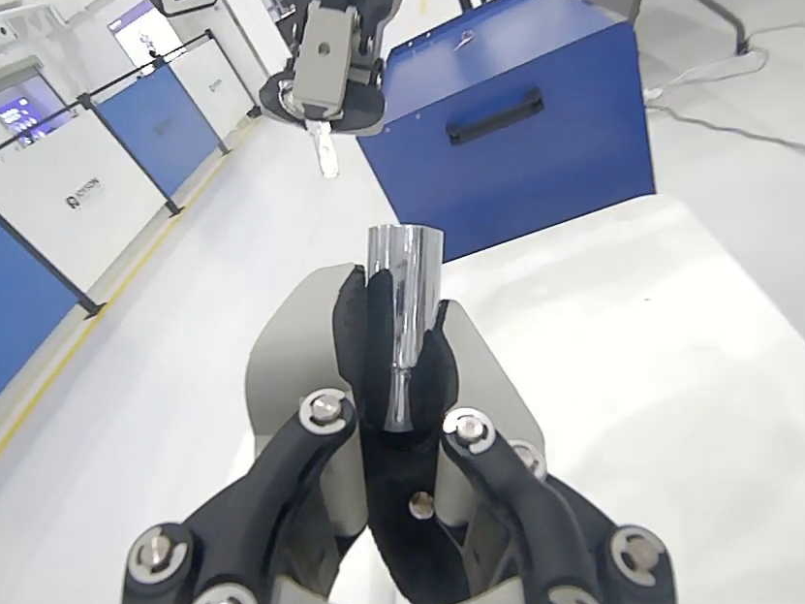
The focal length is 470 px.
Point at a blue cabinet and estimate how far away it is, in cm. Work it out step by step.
Position in the image: (510, 114)
Opposite edges: (370, 162), (637, 72)
Size in pixels = sqrt((637 - 370)^2 + (162 - 72)^2) = 282 px
True size ≈ 39.8 cm
Depth = focal length * true size / size in pixels = 470 * 39.8 / 282 = 66.3 cm
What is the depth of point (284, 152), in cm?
413.5
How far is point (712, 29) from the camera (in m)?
2.350
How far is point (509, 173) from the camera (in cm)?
71.4
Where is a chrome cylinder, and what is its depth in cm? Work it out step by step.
Position in the image: (404, 276)
Opposite edges: (394, 431), (407, 224)
Size in pixels = sqrt((407 - 394)^2 + (431 - 224)^2) = 207 px
True size ≈ 5.2 cm
Depth = focal length * true size / size in pixels = 470 * 5.2 / 207 = 11.8 cm
